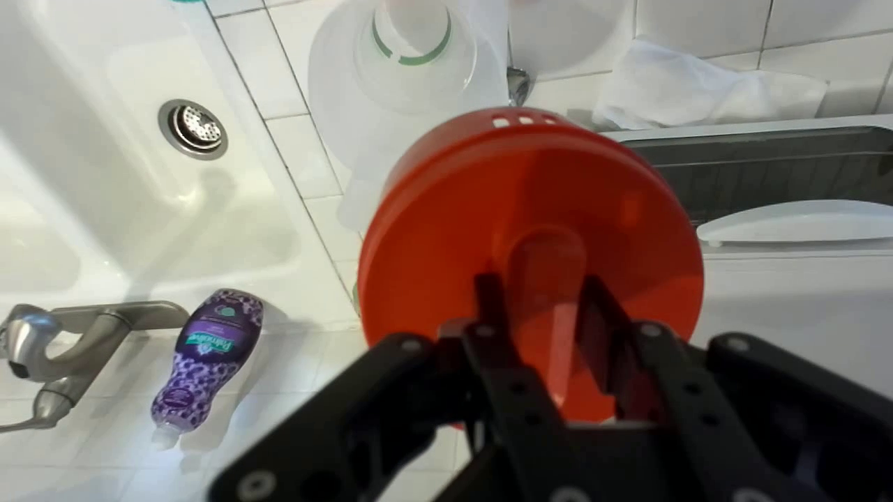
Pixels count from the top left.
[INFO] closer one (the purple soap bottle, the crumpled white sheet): crumpled white sheet
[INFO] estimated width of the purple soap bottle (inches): 3.4
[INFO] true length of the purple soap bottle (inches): 8.9
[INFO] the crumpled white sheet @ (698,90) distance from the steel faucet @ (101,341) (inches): 35.5
